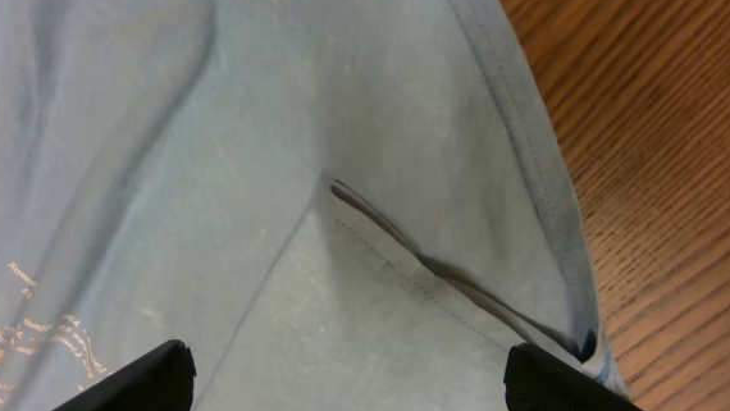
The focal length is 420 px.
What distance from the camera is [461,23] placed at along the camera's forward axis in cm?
14.9

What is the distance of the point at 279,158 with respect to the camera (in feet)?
0.565

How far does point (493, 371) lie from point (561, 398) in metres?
0.129

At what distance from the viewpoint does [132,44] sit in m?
0.165

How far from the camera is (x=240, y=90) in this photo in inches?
6.51

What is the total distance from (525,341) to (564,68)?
0.114 metres

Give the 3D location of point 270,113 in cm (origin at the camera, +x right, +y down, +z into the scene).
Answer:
(-3.8, -3.7, 16.7)

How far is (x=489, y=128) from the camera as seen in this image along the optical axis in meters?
0.159

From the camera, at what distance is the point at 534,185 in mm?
163

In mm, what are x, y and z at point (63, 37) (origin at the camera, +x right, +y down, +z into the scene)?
(-125, -70, 167)

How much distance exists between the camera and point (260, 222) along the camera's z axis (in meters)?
0.183

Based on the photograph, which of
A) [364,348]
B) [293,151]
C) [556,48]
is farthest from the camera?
[364,348]

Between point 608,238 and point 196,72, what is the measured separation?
0.582 ft

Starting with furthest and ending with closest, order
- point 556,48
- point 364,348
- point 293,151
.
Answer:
point 364,348 > point 293,151 > point 556,48

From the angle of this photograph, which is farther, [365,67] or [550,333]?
[550,333]

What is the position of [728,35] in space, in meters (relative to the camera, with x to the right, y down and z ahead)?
(0.119, -0.056, 0.141)

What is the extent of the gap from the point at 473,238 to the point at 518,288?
0.030 m

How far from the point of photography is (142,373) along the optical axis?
2.84 inches

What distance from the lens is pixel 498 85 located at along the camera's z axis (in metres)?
0.154

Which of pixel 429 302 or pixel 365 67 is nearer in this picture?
pixel 365 67

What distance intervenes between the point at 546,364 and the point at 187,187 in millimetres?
157

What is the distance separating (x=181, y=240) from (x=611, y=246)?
0.185 m

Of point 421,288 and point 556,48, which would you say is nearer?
point 556,48
